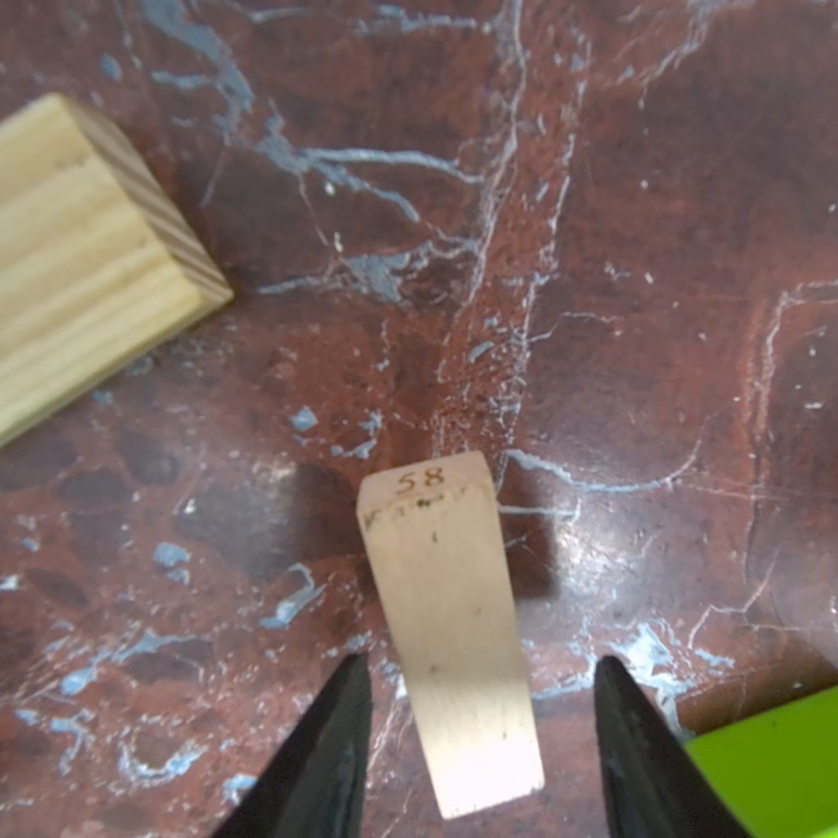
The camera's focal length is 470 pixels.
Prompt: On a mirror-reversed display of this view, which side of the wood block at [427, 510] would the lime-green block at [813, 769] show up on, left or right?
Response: left

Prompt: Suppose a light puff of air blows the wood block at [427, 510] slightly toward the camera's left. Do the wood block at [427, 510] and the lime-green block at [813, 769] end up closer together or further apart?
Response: further apart

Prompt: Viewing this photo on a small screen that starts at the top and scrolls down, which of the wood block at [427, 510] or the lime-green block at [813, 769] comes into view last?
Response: the lime-green block

